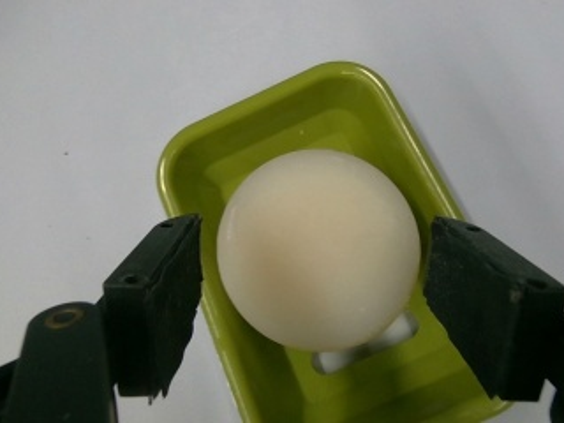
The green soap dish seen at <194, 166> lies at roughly 151 millimetres from the camera.
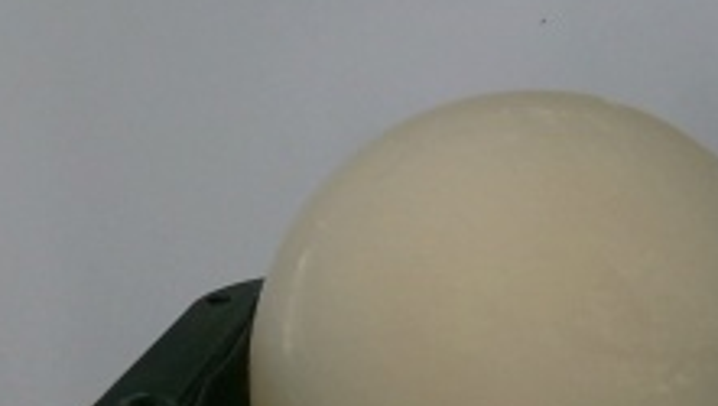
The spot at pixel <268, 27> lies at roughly 181 millimetres from the camera.
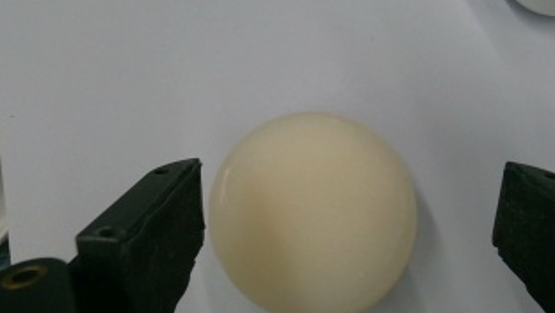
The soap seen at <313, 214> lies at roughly 112 millimetres from the camera.
